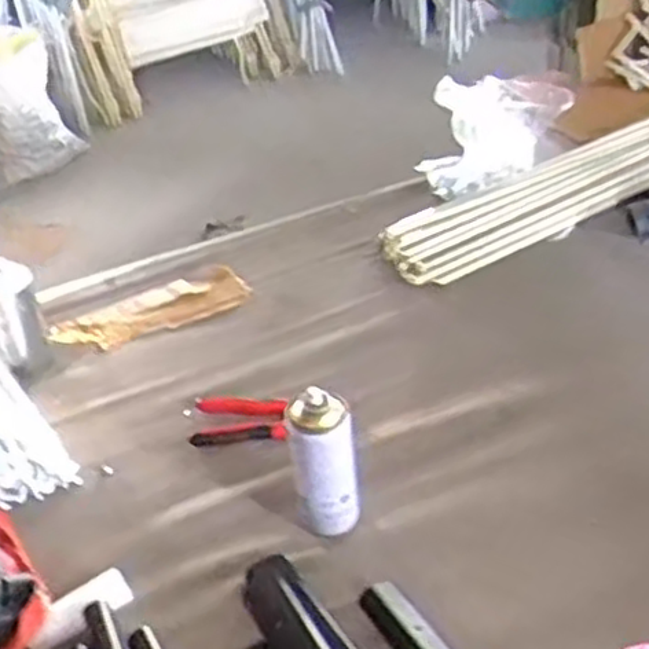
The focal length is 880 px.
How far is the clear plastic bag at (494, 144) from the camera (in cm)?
146.3
